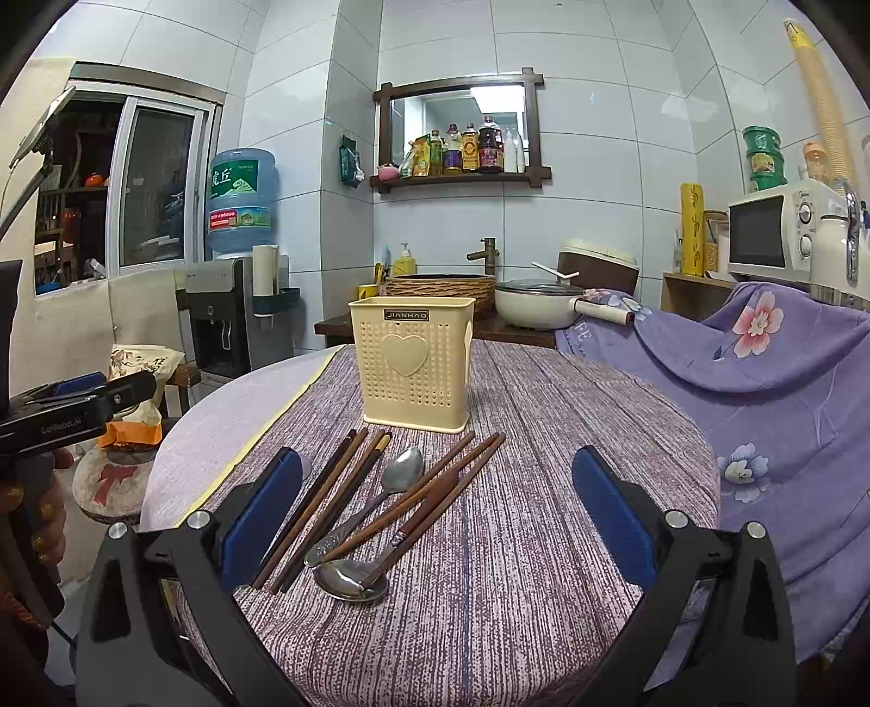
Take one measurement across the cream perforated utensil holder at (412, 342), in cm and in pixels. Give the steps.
Actual span ≈ 13.6 cm
Edge pixels: (358, 363), (469, 365)
Span in the image = sqrt((469 - 358)^2 + (365 - 363)^2) = 111 px
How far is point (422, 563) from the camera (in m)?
0.206
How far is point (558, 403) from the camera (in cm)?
46.9
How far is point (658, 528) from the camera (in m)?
0.062
